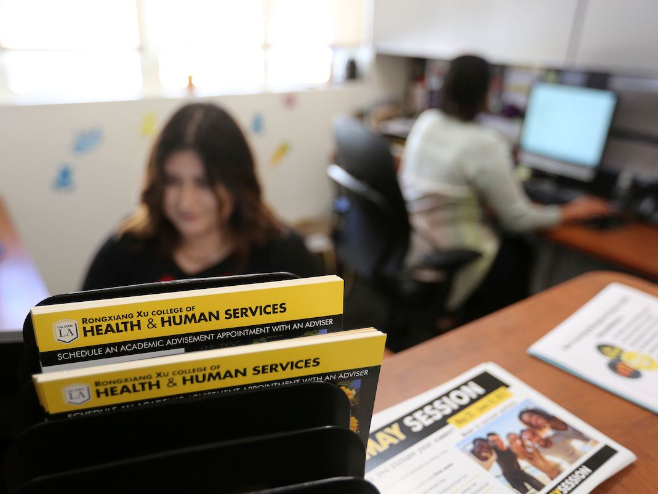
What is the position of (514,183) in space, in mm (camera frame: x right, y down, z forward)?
(691, -235, 1849)

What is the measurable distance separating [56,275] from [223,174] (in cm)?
159

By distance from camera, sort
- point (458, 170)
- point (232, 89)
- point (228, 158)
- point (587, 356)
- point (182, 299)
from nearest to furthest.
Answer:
point (182, 299) < point (587, 356) < point (228, 158) < point (458, 170) < point (232, 89)

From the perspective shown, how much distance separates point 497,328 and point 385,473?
402mm

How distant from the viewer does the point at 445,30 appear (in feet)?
7.83

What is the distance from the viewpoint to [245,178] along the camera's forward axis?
1200 mm

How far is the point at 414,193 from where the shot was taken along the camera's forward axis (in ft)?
6.21

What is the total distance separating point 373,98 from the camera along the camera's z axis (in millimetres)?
2995

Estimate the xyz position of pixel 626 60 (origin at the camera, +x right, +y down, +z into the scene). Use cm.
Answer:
(107, -67, 178)

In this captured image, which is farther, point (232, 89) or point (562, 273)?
point (232, 89)

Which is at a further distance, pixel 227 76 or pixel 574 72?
pixel 227 76

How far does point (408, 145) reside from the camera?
2123mm

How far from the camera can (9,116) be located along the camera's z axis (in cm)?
202

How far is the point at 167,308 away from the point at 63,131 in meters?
2.13

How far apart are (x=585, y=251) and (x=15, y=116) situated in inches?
90.1

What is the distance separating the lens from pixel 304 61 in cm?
293

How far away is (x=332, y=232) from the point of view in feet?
7.19

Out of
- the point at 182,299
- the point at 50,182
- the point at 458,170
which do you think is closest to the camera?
the point at 182,299

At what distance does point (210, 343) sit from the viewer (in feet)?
1.28

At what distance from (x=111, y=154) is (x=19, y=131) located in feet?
1.23

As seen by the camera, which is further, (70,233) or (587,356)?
(70,233)

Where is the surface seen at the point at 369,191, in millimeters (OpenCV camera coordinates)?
(142, -196, 1750)

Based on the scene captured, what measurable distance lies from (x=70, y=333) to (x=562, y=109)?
2213 millimetres
